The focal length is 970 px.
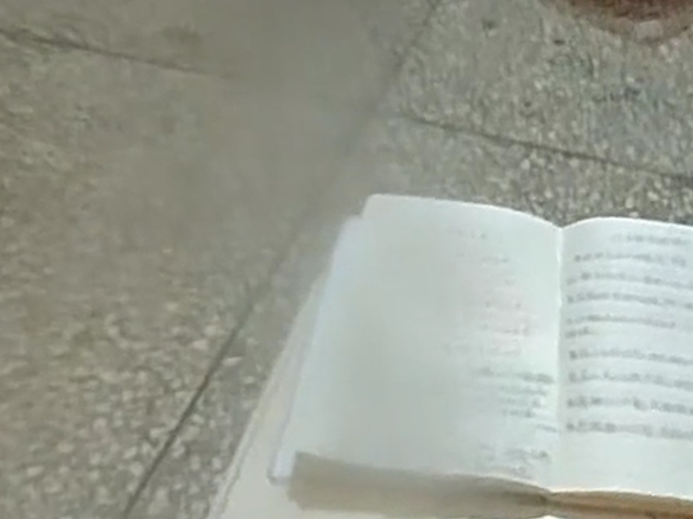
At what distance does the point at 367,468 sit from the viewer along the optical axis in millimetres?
547

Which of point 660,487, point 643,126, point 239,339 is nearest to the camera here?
point 660,487

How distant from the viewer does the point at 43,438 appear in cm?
87.2

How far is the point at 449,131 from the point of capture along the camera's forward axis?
106.6 cm

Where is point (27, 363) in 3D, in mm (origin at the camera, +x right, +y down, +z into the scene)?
(-268, 86, 916)

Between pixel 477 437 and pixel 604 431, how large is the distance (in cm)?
7.3

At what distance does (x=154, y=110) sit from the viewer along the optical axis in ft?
3.683

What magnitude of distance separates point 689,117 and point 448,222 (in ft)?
1.876

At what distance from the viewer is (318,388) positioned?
1.904 feet

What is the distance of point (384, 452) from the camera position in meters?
0.552

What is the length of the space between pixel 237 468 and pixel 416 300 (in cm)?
13.9

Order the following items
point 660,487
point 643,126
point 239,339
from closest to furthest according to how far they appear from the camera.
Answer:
1. point 660,487
2. point 239,339
3. point 643,126

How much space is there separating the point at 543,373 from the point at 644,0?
80.7 centimetres

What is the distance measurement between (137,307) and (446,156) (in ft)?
1.133

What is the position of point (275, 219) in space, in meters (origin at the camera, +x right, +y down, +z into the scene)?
(-0.068, -0.042, 1.017)

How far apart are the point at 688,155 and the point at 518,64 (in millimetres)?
234

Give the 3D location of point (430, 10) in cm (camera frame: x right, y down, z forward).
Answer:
(10.5, -31.3, 120.0)

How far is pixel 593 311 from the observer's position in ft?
1.936

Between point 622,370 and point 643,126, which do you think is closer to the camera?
point 622,370

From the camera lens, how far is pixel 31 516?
0.827 metres

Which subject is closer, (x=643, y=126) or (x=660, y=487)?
(x=660, y=487)

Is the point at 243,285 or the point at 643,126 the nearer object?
the point at 243,285

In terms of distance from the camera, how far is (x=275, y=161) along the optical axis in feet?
3.506
